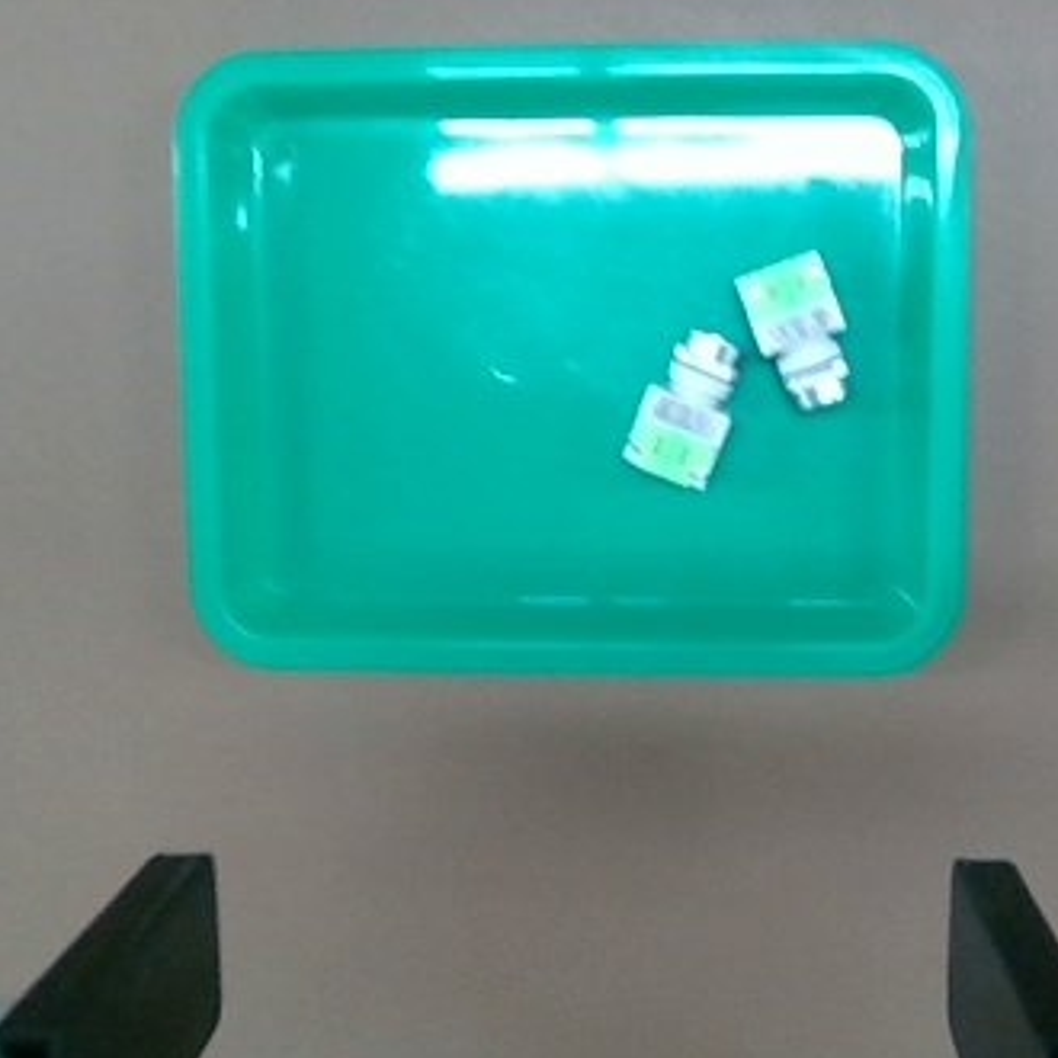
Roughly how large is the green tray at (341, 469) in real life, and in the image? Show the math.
True size: about 33.5 cm
Edge pixels: (181, 359), (966, 359)
Size in the image = 966 - 181 = 785 px
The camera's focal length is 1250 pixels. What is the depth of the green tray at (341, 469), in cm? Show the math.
Distance from the camera = focal length * true size / size in the image = 1250 * 33.5 / 785 = 53.3 cm
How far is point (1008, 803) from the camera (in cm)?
56.1
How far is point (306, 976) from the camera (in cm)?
58.6
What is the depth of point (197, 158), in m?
0.525
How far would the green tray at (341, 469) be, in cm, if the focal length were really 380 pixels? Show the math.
Distance from the camera = focal length * true size / size in the image = 380 * 33.5 / 785 = 16.2 cm
